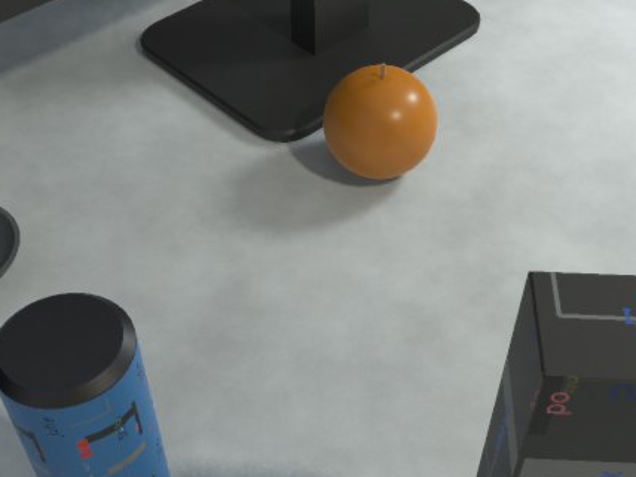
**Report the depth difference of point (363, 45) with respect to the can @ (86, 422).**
352 millimetres

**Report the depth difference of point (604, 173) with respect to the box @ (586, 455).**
338 millimetres

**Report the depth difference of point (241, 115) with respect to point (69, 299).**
278 millimetres

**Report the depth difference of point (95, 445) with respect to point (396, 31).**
-353 millimetres

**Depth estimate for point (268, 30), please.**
694 millimetres

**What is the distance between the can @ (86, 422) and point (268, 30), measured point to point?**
429 millimetres

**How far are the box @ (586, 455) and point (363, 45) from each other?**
469 millimetres

